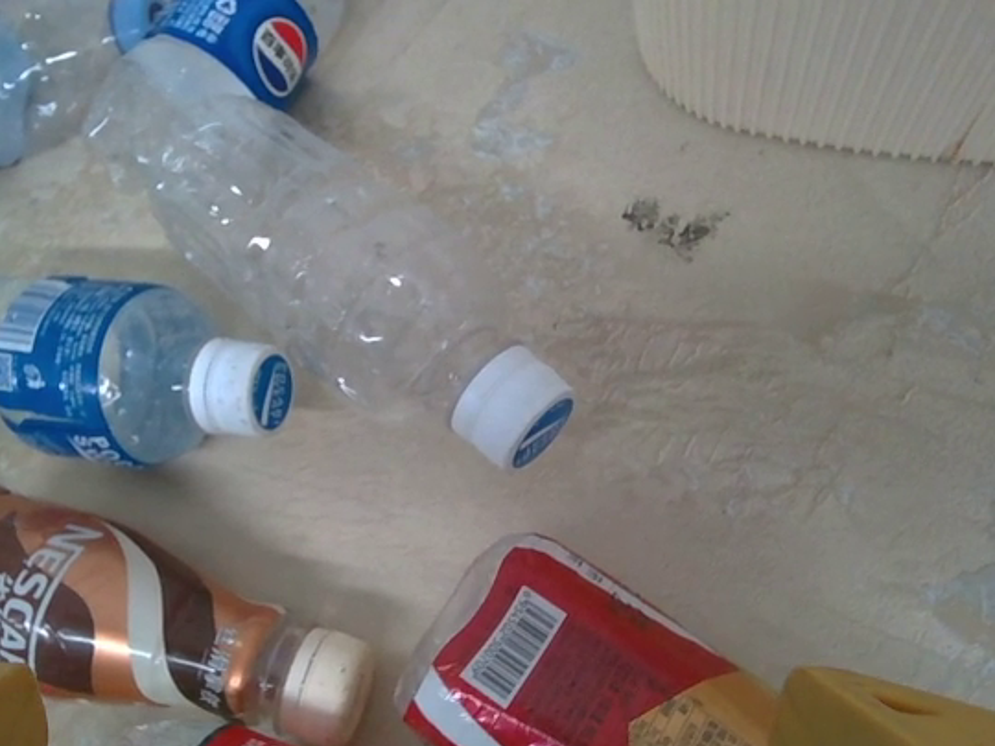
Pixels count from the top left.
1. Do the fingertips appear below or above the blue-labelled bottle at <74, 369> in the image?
below
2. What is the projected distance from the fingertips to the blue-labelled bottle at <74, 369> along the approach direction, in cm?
13.7 cm
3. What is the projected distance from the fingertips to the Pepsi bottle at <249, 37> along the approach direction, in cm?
23.1 cm
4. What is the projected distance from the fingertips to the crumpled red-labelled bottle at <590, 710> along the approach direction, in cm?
4.1 cm
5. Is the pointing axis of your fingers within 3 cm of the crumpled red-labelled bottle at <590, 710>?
no
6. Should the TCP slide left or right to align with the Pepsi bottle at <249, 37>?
left
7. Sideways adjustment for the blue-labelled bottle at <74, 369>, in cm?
left: 10.2 cm
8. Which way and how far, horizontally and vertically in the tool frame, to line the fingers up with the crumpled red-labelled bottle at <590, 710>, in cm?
right: 3.8 cm, down: 4.6 cm
